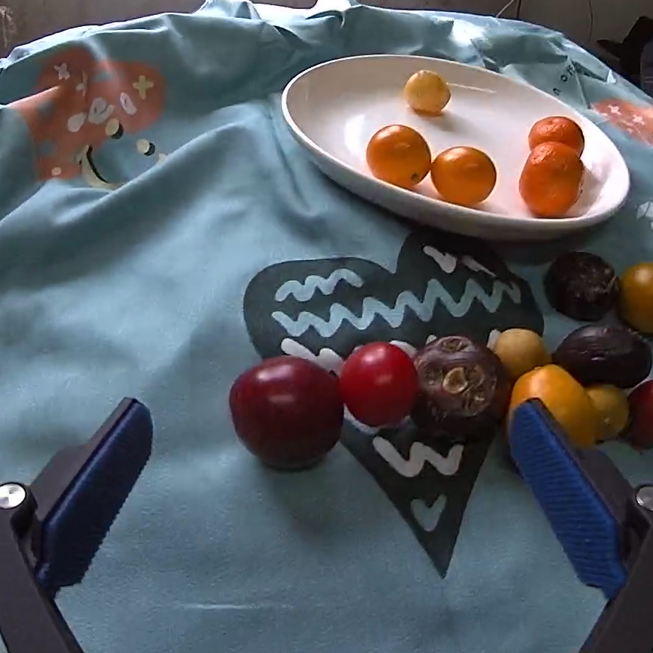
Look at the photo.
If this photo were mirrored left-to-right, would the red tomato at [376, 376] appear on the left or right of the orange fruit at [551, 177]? Right
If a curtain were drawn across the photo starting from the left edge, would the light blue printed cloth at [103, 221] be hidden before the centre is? Yes
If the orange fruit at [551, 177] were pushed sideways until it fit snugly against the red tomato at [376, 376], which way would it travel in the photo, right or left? Left
